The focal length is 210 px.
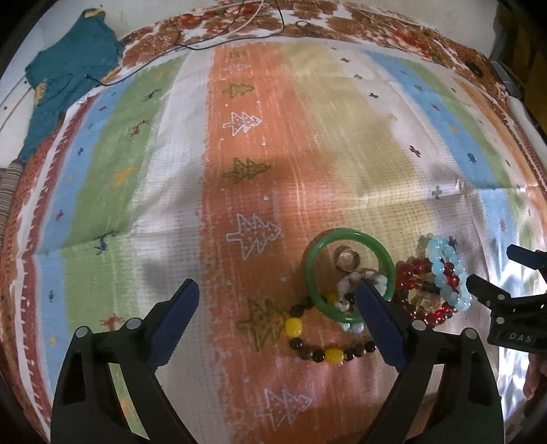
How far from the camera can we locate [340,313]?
0.129m

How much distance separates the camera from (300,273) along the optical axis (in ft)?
0.497

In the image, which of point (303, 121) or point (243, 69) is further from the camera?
point (243, 69)

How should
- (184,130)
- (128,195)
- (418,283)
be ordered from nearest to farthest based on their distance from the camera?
(418,283) < (128,195) < (184,130)

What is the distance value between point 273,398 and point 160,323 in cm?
10.3

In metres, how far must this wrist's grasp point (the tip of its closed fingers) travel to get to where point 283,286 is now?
0.020

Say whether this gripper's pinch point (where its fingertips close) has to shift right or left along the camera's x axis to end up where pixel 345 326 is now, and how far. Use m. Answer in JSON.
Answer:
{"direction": "right", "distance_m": 0.048}

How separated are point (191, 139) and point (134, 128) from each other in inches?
4.18

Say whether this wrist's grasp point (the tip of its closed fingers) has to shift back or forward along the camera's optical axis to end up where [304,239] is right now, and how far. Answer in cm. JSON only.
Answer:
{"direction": "forward", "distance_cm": 3.0}

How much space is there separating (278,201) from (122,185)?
167 mm

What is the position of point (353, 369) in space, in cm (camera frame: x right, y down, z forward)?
(5.7, 10.7, 12.2)

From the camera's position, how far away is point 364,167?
185 millimetres

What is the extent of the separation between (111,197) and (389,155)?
0.298m

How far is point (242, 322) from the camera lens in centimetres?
13.4

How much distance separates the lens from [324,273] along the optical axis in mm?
152

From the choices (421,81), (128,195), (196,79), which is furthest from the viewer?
(421,81)

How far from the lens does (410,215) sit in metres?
0.167

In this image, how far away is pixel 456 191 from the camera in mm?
174

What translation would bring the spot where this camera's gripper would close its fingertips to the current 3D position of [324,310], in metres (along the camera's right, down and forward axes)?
(0.032, 0.023, 0.001)

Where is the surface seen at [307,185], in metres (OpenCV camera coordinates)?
(0.026, -0.033, 0.176)

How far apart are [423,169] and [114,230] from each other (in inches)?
12.69

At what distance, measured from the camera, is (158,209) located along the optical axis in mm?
163

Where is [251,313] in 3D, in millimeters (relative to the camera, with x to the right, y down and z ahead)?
(-18, 62, 137)

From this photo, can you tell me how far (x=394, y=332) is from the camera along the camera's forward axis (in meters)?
0.065

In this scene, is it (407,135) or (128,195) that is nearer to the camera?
(128,195)

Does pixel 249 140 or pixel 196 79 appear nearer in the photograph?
pixel 249 140

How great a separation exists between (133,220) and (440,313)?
282 mm
